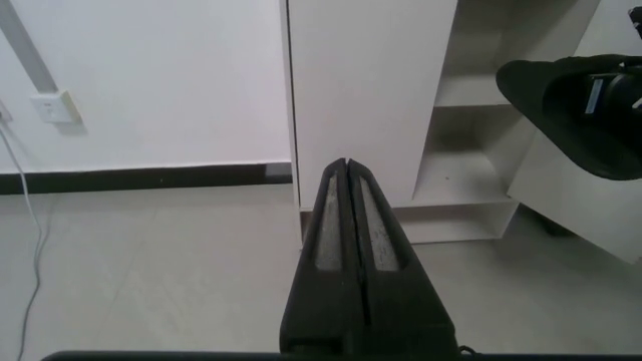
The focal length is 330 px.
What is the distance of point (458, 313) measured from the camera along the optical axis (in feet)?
1.78

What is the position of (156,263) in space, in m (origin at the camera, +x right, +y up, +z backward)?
(-0.297, -0.148, -0.602)

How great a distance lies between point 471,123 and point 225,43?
51.8 centimetres

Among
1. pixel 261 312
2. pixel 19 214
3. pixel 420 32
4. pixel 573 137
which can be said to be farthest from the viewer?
pixel 19 214

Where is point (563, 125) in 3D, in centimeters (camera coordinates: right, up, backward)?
(20.9, 4.9, -27.4)

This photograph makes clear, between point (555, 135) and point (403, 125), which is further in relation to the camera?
point (403, 125)

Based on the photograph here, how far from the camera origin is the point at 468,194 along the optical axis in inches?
22.93

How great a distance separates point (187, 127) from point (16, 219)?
0.41 meters

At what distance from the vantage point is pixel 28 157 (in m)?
0.68

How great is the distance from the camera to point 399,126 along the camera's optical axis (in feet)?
1.53

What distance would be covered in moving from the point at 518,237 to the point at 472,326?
241 millimetres

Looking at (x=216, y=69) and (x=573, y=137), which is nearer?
(x=573, y=137)

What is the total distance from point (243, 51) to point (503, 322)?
2.110ft

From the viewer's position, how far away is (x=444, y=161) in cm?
64.4

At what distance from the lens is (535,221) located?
2.262 ft

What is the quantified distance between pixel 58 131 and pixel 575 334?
1005 mm

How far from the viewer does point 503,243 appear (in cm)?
65.1

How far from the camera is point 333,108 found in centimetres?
43.9

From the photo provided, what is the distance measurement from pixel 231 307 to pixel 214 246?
13.4 centimetres

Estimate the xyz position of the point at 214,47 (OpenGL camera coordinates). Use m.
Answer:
(-0.183, 0.240, -0.578)

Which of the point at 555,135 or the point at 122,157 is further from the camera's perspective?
the point at 122,157

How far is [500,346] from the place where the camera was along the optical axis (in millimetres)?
506

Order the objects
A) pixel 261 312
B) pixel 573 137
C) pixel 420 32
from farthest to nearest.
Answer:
1. pixel 261 312
2. pixel 420 32
3. pixel 573 137
